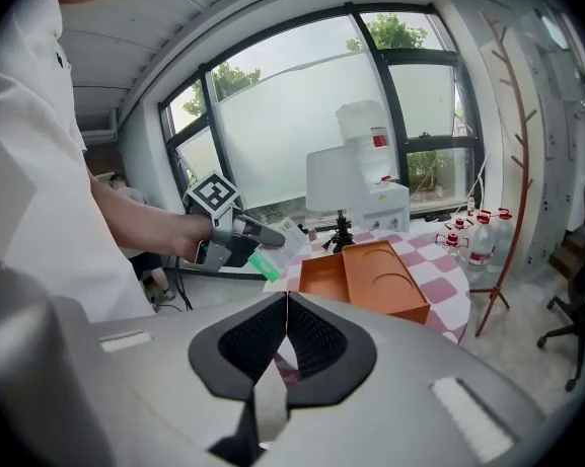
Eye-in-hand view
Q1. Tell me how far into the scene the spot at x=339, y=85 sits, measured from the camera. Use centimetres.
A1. approximately 94 cm

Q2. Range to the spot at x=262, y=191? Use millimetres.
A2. approximately 1577 mm

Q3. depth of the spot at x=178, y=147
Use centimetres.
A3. approximately 162 cm

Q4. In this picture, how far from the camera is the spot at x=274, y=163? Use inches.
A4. approximately 55 in

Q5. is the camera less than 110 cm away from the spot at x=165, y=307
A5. no

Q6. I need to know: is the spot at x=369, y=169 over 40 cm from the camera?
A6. yes

